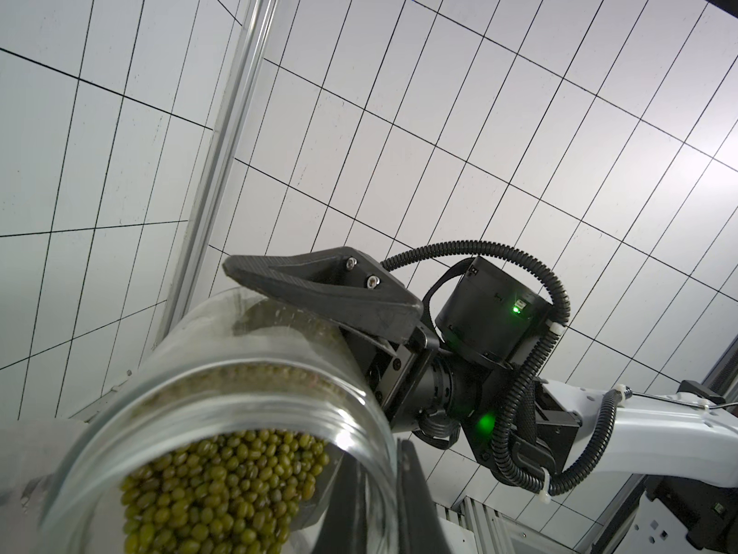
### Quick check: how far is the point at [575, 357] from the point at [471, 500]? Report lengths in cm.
It comes to 36.6 cm.

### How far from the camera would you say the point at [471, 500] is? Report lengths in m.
It's roughly 0.668 m from the lens.

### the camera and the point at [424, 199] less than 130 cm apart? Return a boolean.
true

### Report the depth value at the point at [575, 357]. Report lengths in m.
Estimated at 0.579 m.

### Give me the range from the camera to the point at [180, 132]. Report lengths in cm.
That's 47.3 cm.

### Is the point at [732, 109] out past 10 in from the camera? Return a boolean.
true

